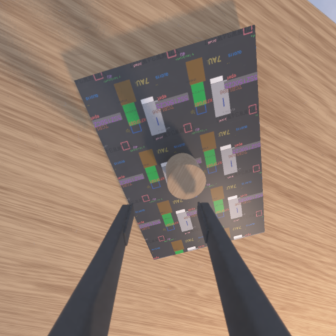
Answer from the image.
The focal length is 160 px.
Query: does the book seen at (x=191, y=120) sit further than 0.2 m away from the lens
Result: no
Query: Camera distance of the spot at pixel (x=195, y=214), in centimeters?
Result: 16.5
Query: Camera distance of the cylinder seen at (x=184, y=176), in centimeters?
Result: 11.8
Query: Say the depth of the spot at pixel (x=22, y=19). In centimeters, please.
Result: 11.5
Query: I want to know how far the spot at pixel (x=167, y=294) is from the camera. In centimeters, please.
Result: 24.3
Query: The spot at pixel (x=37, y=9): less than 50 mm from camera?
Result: no
